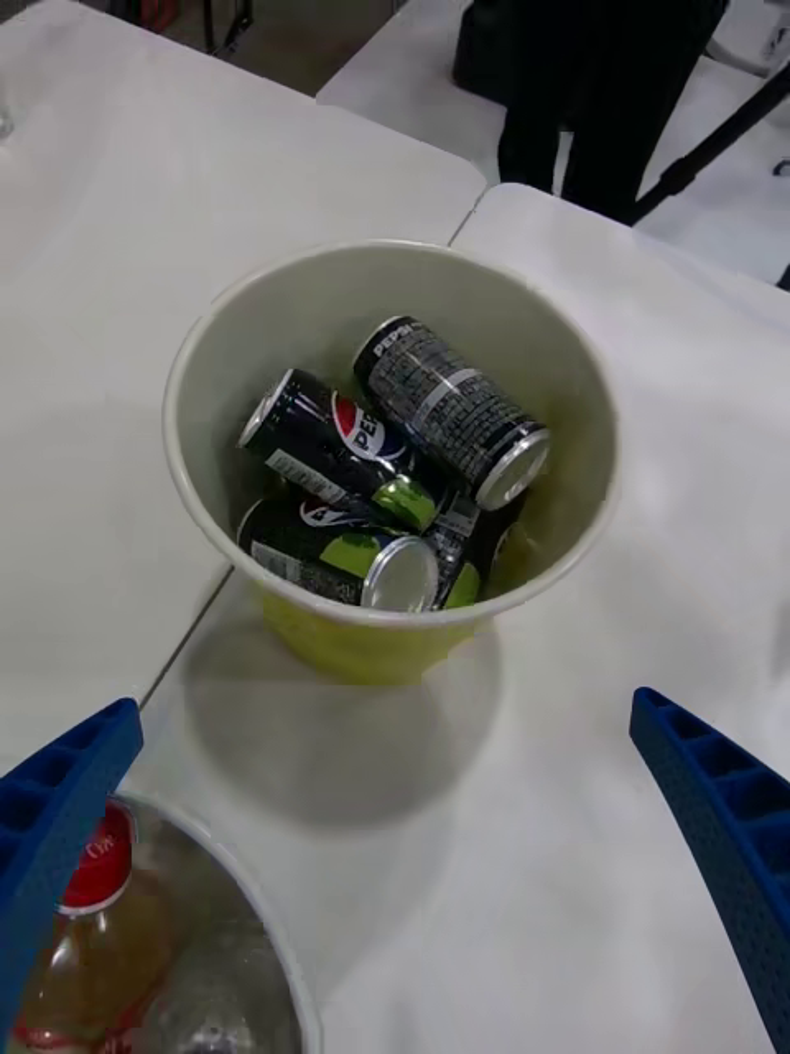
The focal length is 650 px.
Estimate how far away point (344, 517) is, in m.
0.334
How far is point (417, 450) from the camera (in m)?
0.339
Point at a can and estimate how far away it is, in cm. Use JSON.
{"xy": [489, 445], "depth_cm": 31.0}
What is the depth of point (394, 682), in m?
0.455
